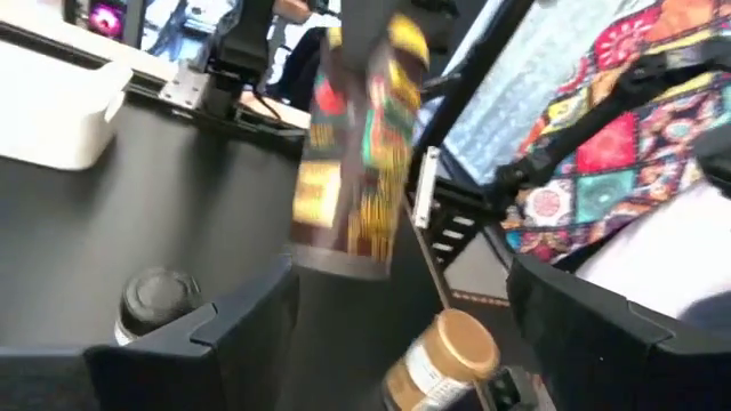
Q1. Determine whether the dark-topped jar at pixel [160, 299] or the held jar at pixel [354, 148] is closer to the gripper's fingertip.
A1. The held jar sits closer.

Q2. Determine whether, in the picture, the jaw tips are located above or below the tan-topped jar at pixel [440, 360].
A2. The jaw tips appear above the tan-topped jar at pixel [440, 360] in the picture.

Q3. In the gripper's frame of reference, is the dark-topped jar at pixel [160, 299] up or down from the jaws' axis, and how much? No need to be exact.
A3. Move the gripper 73 millimeters down.

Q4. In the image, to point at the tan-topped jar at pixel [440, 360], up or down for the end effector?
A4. I'd say down.

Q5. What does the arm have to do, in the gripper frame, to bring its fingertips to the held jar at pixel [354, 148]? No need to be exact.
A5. Shift 17 millimeters left, 25 millimeters up and 61 millimeters forward.

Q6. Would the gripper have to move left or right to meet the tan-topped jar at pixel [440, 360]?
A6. Right, judging by the image.

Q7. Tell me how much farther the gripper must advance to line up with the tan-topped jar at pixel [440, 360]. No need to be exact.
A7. 153 millimeters in the pointing direction.

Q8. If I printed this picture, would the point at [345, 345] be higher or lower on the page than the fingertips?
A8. In the picture, the point at [345, 345] appears lower than the fingertips.

